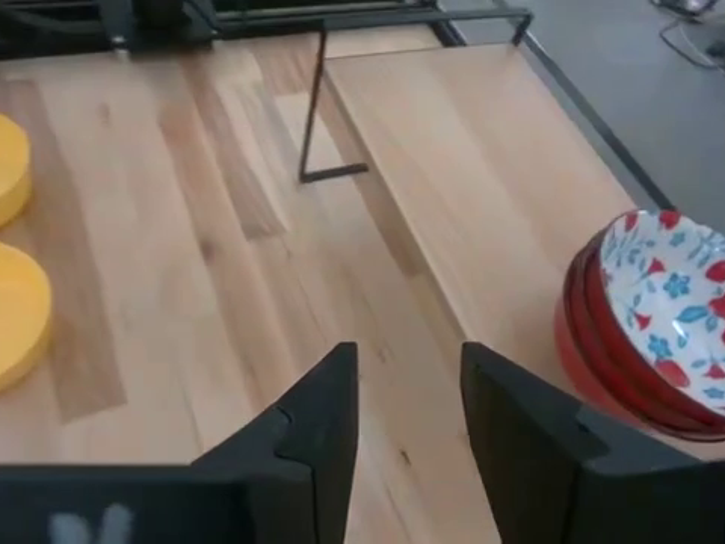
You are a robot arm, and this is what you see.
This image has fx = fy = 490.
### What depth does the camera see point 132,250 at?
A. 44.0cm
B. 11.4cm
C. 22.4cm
A.

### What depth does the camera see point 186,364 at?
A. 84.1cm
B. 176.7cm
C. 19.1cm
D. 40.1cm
D.

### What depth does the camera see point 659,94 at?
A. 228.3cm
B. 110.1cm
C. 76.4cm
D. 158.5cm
A.

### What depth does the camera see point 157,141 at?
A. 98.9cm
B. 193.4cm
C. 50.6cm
C.

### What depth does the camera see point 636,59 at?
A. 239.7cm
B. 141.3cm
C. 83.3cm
A.

